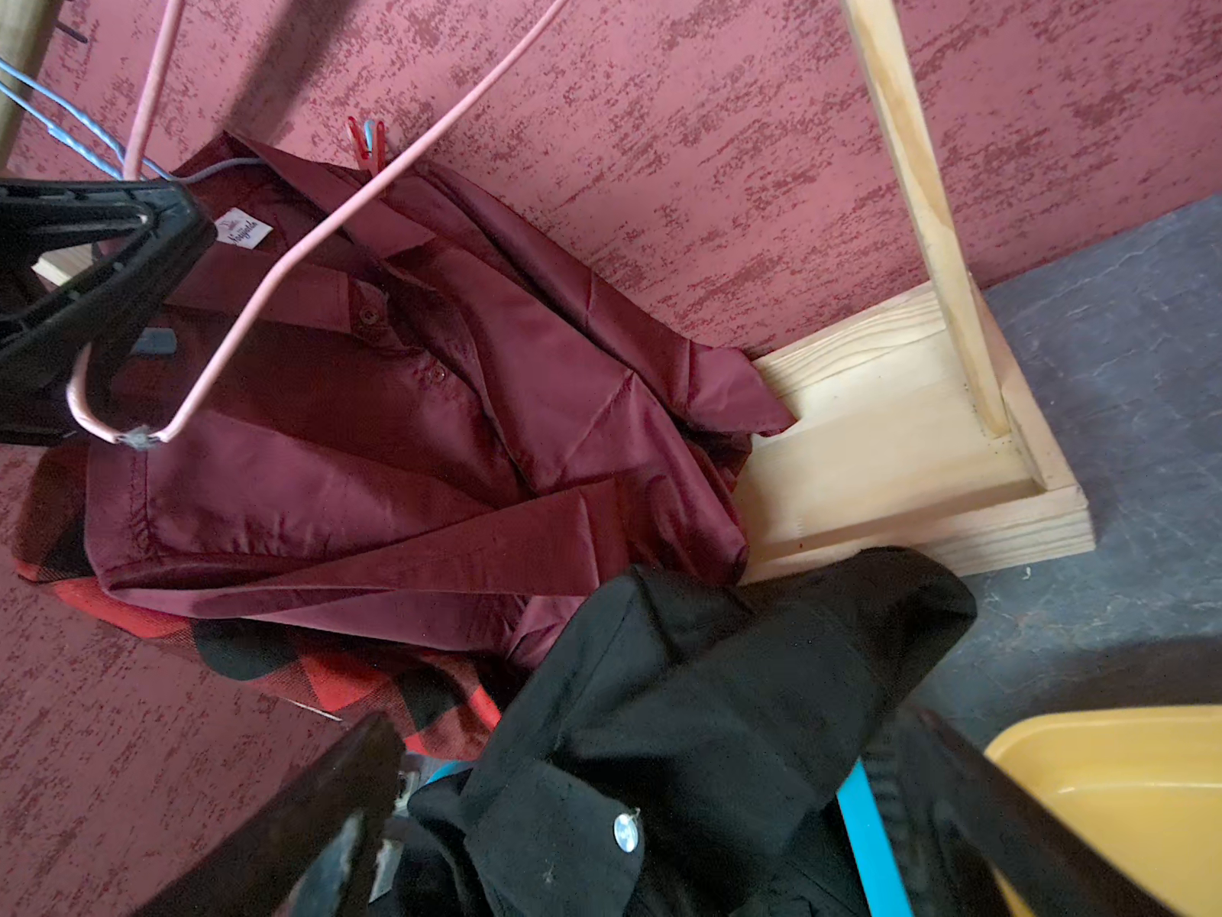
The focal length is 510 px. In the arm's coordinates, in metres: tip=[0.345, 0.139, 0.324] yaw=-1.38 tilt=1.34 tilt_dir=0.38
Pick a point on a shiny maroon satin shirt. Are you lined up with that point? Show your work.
Shiny maroon satin shirt: at (425, 443)
Spot straight below the gripper: below the image
Gap right in the image ≈ -0.227 m
Gap up in the image ≈ 0.244 m
Image right, in the arm's axes = (cos(yaw), sin(yaw)) = (cos(-1.38), sin(-1.38)) = (0.190, -0.982)
Image up, in the arm's axes = (-sin(yaw), cos(yaw)) = (0.982, 0.190)
Move = gap right · image right + gap up · image up = -0.227 · (0.190, -0.982) + 0.244 · (0.982, 0.190) = (0.196, 0.269) m
Target = tip + move = (0.345, 0.139) + (0.196, 0.269) = (0.541, 0.408) m
Distance to move = √(0.196² + 0.269²) = 0.333 m
Lined up (within 0.02 m)? 0.333 ≥ 0.02, so no
